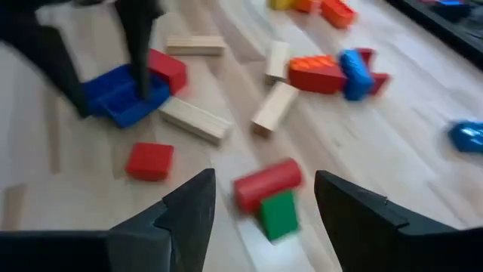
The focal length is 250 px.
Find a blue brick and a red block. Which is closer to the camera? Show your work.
Blue brick: pixel (359, 83), depth: about 29.4 cm
Red block: pixel (148, 166), depth: about 21.6 cm
Depths: 21.6 < 29.4
Answer: red block
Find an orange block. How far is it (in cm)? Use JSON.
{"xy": [337, 12], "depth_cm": 40.7}
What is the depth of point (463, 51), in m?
0.40
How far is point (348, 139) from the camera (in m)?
0.28
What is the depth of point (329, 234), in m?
0.09
